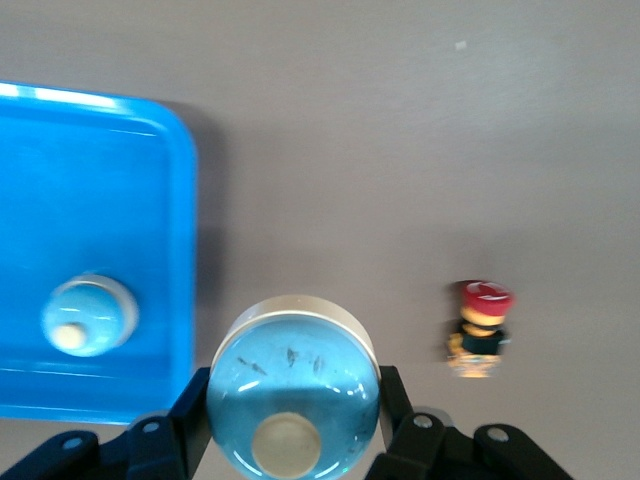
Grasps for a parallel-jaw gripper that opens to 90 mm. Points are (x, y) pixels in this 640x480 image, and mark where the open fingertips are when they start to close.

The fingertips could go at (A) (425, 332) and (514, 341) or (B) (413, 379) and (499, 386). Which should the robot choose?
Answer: A

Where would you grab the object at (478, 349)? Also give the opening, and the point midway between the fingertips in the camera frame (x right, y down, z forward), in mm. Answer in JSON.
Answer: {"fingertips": [[441, 321], [508, 327]], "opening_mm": 60, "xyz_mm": [131, 71, 331]}

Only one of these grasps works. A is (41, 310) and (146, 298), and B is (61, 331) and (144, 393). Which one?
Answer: A

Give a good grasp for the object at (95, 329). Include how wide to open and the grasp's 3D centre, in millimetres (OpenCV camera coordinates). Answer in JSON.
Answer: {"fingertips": [[54, 276], [138, 346]], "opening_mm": 84, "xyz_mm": [-179, 57, 307]}

